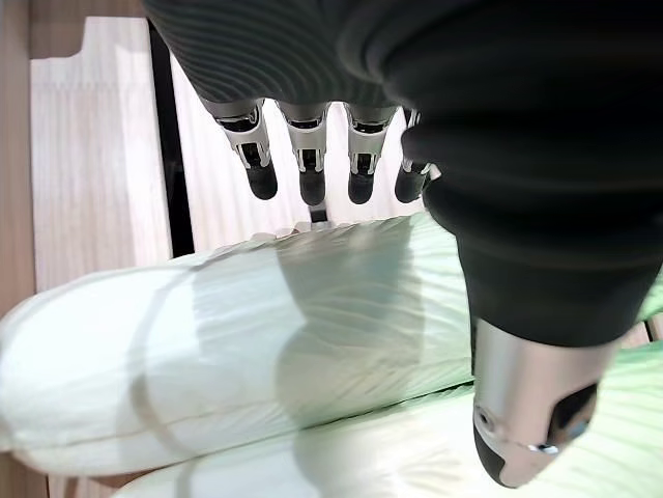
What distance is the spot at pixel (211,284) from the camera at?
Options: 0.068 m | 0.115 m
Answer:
0.115 m
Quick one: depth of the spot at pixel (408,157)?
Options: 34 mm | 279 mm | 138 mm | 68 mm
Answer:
68 mm
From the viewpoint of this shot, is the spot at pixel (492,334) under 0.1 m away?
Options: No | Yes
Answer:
Yes
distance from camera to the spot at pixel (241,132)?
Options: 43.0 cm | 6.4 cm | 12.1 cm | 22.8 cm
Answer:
12.1 cm
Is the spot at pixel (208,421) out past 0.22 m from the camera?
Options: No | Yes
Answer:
No
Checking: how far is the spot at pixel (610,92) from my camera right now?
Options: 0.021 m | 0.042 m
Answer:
0.042 m
